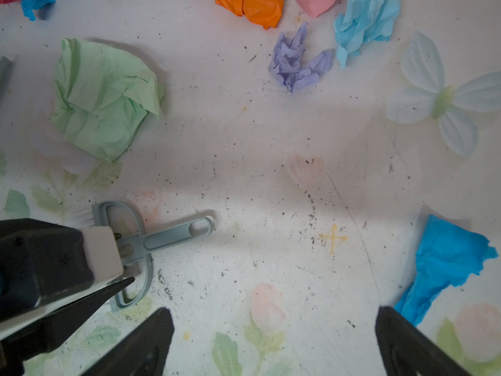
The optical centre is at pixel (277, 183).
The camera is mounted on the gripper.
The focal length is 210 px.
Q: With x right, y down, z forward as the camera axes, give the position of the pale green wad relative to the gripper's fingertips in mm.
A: (-173, -148, 122)
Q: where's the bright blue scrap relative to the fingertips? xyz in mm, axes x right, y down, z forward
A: (146, 3, 84)
